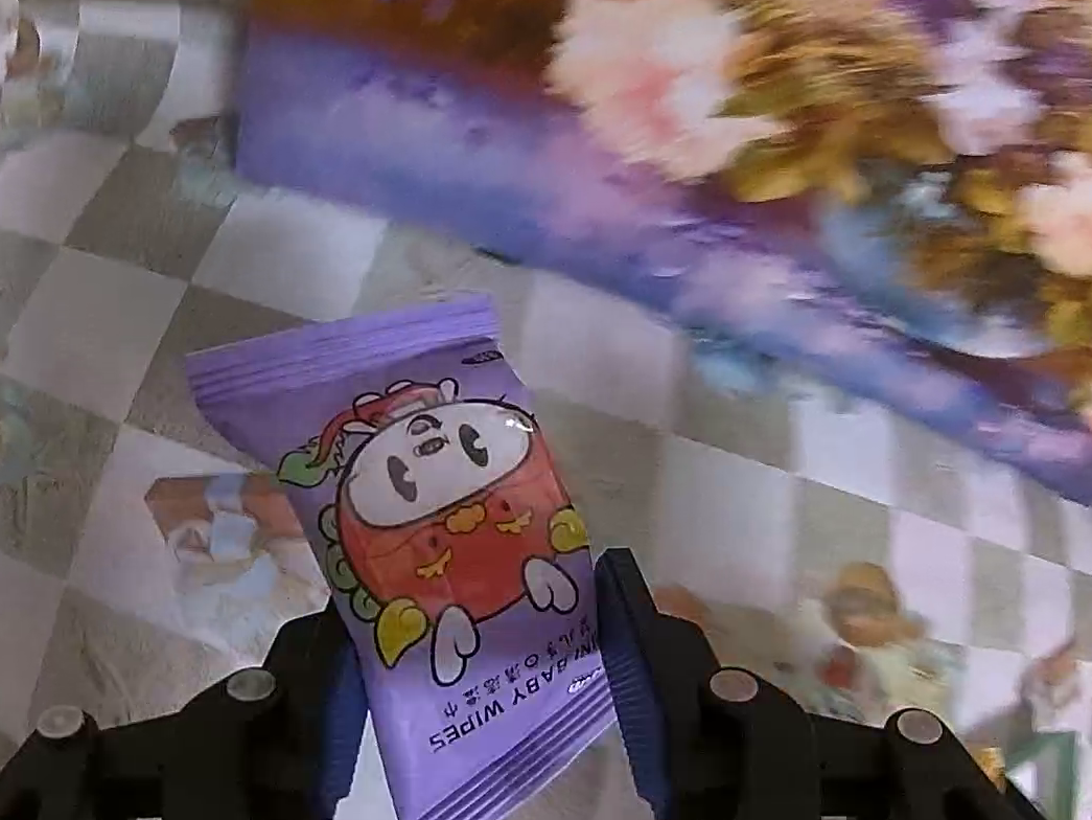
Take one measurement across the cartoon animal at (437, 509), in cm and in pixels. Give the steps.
True span: about 4.0 cm
Endpoints: (367, 395), (500, 611)
Span in the image = sqrt((500 - 367)^2 + (611 - 395)^2) = 254 px
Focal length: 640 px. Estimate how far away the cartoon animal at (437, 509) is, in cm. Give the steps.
Depth = focal length * true span / span in the image = 640 * 4.0 / 254 = 10.1 cm
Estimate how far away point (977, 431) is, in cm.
28.6
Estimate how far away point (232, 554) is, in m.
0.199
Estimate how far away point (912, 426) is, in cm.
29.0
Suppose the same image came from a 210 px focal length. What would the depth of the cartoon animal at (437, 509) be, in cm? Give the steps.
Depth = focal length * true span / span in the image = 210 * 4.0 / 254 = 3.3 cm
